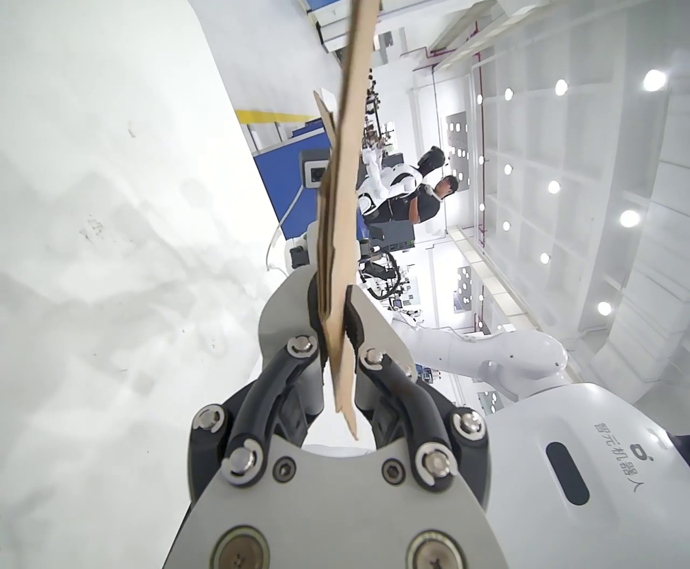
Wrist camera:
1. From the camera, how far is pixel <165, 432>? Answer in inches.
Roughly 10.5 in.
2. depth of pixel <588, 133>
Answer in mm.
Around 3641 mm.
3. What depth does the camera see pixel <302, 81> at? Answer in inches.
The camera is 146.5 in from pixel <302, 81>.
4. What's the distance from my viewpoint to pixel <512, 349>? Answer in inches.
I'd estimate 18.2 in.
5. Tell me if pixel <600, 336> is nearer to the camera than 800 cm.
yes
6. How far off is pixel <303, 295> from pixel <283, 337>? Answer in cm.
Roughly 2.1 cm in a straight line.
